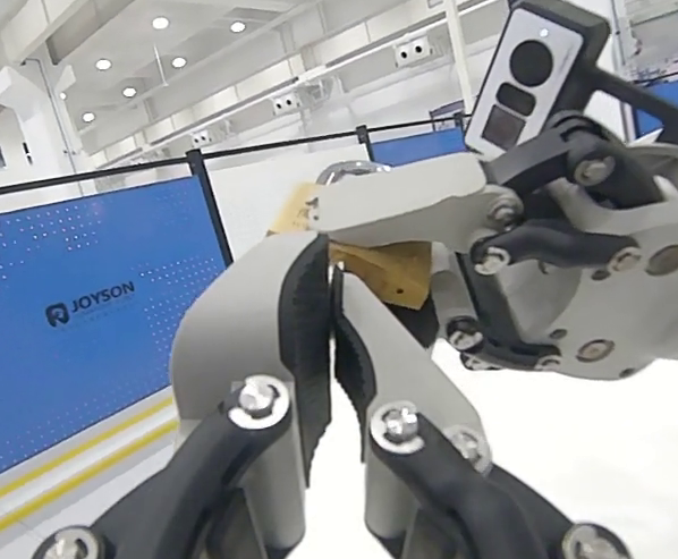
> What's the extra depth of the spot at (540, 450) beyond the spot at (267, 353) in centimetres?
37
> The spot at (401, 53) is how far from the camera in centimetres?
653
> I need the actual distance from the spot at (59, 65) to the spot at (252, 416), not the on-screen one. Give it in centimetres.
811
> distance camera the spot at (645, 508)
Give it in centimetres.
37
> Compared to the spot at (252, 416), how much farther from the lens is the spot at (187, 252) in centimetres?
257
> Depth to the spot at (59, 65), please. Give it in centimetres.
686
